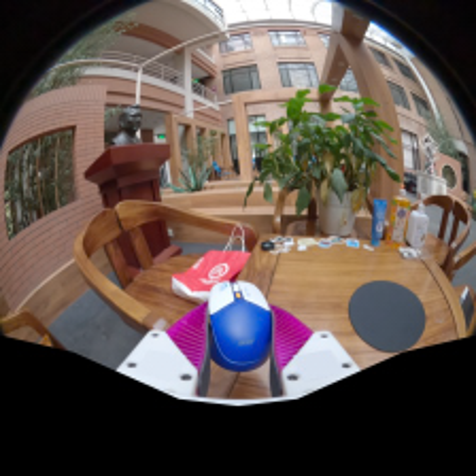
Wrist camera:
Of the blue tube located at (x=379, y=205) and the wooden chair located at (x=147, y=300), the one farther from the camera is the wooden chair.
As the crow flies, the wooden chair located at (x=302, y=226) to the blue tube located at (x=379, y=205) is 76.9 cm.
